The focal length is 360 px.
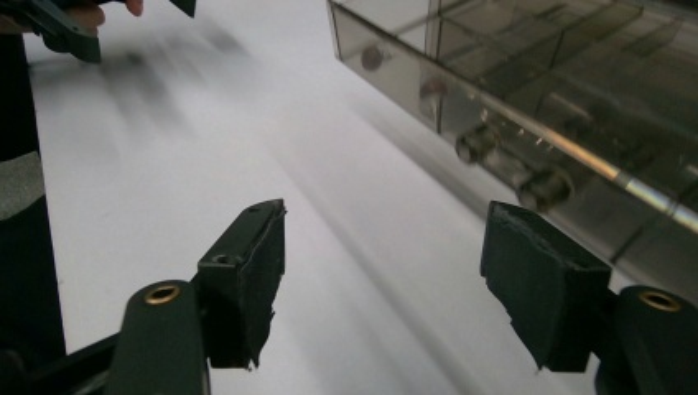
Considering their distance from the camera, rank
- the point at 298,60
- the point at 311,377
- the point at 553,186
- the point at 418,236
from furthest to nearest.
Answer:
the point at 298,60
the point at 418,236
the point at 311,377
the point at 553,186

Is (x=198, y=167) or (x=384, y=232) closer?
(x=384, y=232)

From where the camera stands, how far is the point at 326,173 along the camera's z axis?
230 millimetres

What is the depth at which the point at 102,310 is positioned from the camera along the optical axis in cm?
18.6

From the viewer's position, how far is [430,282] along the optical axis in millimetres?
176

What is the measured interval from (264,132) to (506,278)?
0.214m

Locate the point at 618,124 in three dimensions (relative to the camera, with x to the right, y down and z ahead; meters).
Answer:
(0.110, -0.030, 0.145)

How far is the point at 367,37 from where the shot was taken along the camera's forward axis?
0.482 ft

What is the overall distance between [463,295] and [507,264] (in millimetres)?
91

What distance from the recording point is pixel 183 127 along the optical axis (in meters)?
0.278

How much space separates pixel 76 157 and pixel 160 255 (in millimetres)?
133

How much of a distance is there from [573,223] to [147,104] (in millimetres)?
323

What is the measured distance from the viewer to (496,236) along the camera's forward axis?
0.300 feet

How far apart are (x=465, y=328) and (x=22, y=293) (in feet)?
1.016

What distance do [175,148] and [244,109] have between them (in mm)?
61

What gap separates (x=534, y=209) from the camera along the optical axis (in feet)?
0.325

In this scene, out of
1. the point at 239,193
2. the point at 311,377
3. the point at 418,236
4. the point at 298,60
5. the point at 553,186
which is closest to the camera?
the point at 553,186

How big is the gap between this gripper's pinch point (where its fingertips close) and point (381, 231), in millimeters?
87

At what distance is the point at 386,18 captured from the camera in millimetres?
182

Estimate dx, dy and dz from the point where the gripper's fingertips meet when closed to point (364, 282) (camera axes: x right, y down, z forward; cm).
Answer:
(-0.1, 3.6, 6.8)

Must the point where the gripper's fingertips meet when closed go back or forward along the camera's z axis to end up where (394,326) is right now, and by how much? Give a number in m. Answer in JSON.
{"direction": "forward", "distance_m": 0.053}

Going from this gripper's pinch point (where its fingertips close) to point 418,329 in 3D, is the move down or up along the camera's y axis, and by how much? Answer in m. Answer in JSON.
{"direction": "down", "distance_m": 0.054}

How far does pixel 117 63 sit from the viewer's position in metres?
0.356

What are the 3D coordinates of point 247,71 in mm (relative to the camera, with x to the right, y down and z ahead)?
(-90, -113, 320)

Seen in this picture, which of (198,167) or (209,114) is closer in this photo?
(198,167)

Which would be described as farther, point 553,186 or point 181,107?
point 181,107

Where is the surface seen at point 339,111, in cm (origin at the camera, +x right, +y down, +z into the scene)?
(-0.6, -6.5, 26.9)
